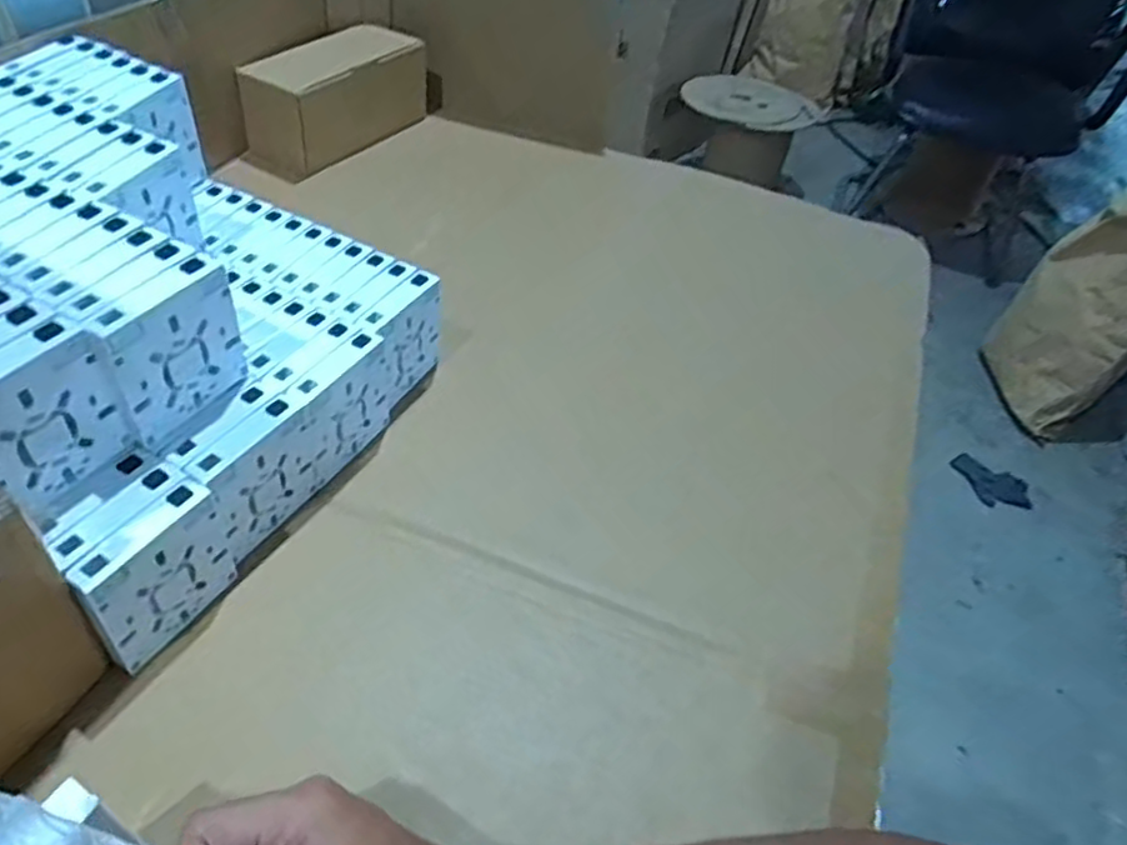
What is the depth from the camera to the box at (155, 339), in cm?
45.8
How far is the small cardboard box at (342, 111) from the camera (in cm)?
89.3
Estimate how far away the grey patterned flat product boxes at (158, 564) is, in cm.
44.9
